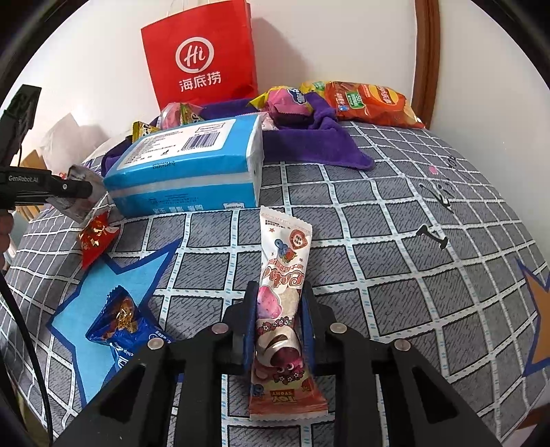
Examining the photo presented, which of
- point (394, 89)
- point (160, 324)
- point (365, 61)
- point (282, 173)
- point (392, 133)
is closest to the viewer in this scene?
point (160, 324)

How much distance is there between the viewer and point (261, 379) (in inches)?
3.26

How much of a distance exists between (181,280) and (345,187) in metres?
0.164

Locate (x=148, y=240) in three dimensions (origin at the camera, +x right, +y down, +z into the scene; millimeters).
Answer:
(-116, 6, 162)

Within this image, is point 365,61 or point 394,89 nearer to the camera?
point 365,61

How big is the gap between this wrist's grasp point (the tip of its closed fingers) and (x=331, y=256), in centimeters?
4.3

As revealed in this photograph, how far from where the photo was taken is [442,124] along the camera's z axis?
40.3 centimetres

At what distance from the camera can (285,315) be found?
0.323 ft

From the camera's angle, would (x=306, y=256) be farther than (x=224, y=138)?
No

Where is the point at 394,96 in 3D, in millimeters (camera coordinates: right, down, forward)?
(228, -271, 306)

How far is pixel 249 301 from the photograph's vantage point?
3.90 inches

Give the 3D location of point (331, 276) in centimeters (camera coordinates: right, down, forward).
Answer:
(3.3, 2.7, 13.0)

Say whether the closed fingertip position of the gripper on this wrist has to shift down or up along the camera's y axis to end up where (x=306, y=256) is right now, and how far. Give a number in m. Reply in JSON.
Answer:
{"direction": "up", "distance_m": 0.024}

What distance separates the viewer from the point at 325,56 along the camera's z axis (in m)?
0.389

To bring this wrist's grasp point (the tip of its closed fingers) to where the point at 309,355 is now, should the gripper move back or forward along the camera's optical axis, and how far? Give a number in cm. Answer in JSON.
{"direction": "back", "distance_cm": 5.8}

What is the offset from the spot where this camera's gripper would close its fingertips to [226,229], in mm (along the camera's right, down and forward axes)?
(-43, -40, 35)

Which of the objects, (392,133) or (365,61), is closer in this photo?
(392,133)

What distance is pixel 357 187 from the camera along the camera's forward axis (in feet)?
0.629

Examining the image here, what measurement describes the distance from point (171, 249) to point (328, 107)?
0.278 meters

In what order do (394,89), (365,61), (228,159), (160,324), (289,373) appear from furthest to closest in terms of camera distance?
(394,89), (365,61), (228,159), (160,324), (289,373)

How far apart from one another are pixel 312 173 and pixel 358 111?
8.09 inches

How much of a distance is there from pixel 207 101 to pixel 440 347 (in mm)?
519

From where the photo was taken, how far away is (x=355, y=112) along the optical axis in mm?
308

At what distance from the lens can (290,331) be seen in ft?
0.310

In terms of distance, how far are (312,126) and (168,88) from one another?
1.112 feet

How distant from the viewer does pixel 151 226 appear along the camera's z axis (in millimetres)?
171
